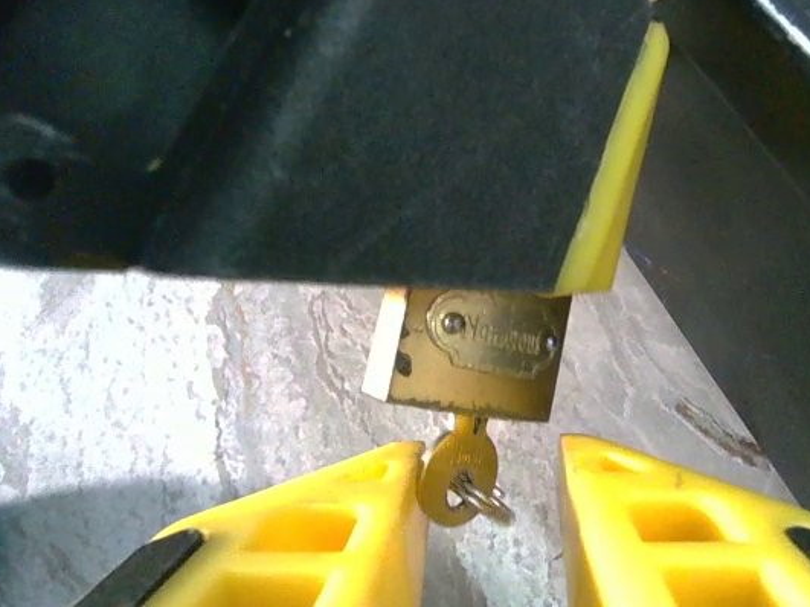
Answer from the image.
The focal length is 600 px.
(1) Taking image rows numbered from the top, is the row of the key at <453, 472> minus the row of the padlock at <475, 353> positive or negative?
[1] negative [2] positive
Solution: 2
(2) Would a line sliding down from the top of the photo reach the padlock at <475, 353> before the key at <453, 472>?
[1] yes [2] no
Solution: 1
